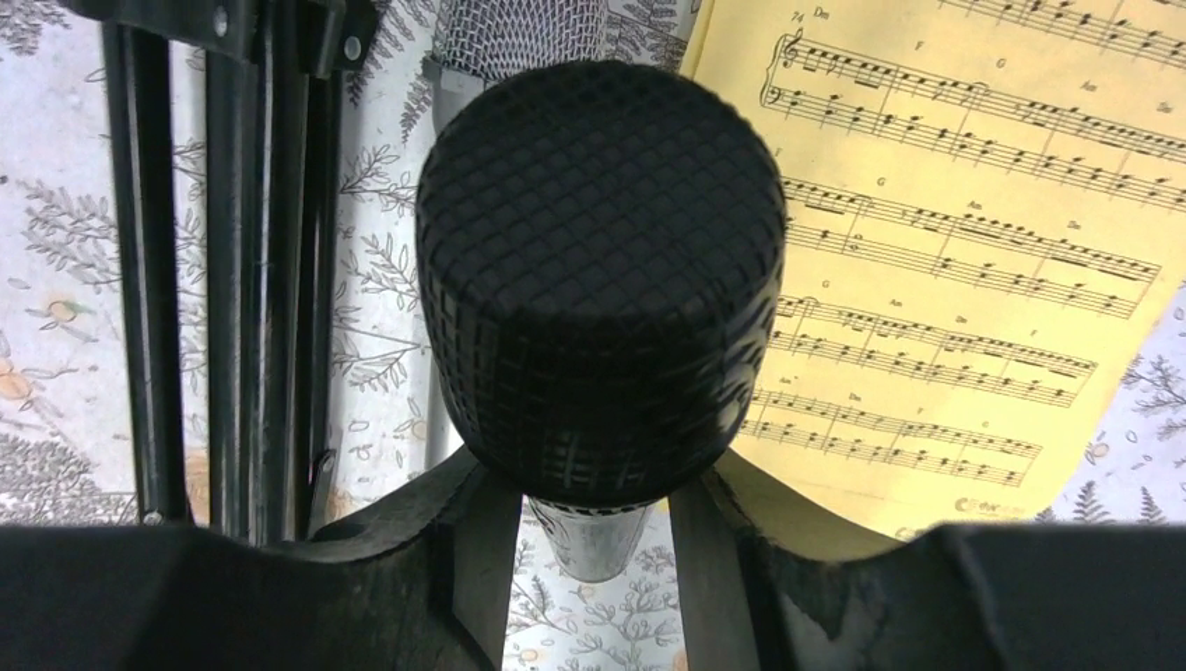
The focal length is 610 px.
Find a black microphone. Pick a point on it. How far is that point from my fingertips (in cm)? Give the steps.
Where the fingertips would meet: at (595, 417), depth ~ 14.9 cm
Black microphone: at (602, 266), depth ~ 7.1 cm
Forward = object depth - fingertip depth = 7.1 - 14.9 = -7.8 cm
Right of the fingertips ~ 0.1 cm
Down from the fingertips ~ -2.7 cm
Total distance = sqrt(forward**2 + right**2 + down**2) = sqrt((-7.8)**2 + 0.1**2 + (-2.7)**2) = 8.3 cm
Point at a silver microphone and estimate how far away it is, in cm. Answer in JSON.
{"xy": [518, 35], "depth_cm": 14.2}
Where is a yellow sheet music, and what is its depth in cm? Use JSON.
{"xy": [965, 238], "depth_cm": 21.8}
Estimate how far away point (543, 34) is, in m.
0.143
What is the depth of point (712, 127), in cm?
8.0
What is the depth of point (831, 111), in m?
0.197
